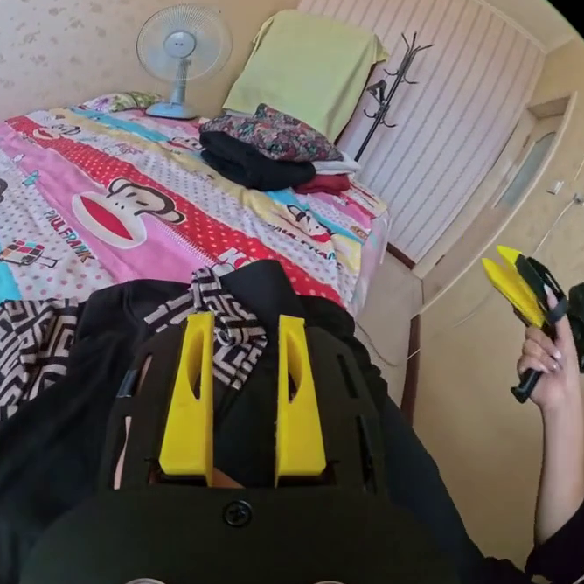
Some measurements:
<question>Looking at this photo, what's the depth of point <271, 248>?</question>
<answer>0.43 meters</answer>
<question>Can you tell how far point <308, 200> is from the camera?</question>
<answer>0.75 meters</answer>
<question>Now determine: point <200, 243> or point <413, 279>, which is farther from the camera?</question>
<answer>point <413, 279></answer>
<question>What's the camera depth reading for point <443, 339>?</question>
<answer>1.22 meters</answer>
